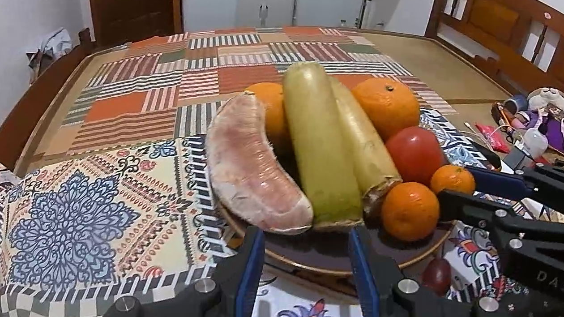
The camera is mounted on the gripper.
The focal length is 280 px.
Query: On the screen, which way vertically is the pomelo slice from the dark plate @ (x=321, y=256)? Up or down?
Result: up
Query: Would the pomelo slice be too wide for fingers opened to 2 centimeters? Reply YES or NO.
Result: YES
